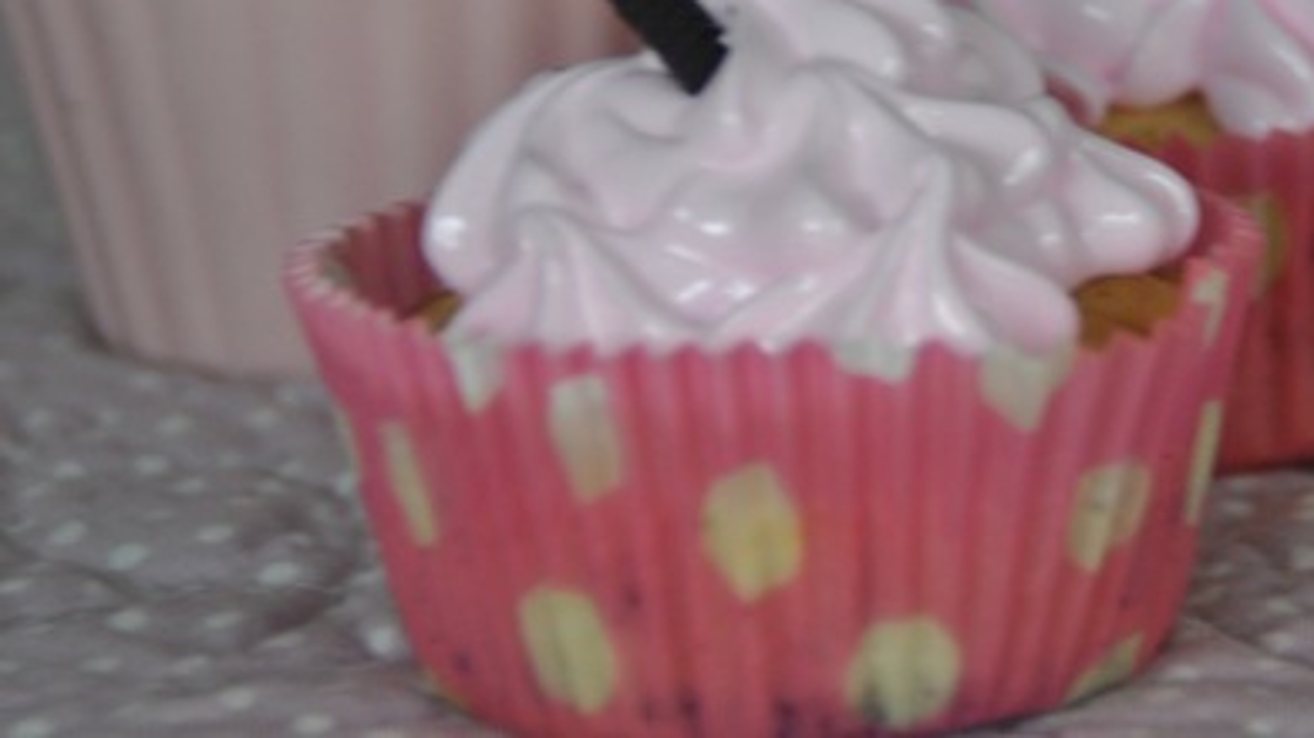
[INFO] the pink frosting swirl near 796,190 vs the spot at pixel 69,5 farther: the spot at pixel 69,5
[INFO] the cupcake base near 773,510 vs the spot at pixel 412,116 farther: the spot at pixel 412,116
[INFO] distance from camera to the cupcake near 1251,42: 16.9 in
